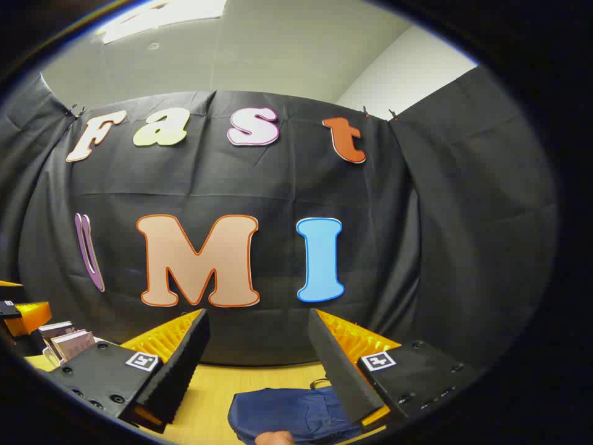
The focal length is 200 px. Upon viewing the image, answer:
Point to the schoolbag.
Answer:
[293,413]

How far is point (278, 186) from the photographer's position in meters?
0.63

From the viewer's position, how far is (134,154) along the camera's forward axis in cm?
48.6

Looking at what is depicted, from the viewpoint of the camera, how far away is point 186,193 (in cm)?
52.9

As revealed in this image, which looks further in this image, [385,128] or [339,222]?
[385,128]

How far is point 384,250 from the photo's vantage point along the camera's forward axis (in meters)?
0.70

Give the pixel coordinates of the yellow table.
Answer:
(214,386)

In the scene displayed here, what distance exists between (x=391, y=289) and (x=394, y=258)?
5.39 inches

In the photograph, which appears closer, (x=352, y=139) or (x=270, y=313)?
(x=270, y=313)

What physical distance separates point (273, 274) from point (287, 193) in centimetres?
29.1

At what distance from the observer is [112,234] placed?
0.42 meters

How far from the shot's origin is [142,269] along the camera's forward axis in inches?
17.13

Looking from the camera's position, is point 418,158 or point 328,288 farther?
point 418,158

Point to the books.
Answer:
(68,340)

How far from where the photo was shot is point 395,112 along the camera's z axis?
0.96 m

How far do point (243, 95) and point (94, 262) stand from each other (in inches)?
38.37

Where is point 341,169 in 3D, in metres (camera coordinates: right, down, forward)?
(0.183, -0.234, 0.737)

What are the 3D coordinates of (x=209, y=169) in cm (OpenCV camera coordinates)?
(-27.5, -20.0, 57.3)

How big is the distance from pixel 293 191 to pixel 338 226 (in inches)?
7.93

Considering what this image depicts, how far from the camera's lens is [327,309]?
583mm
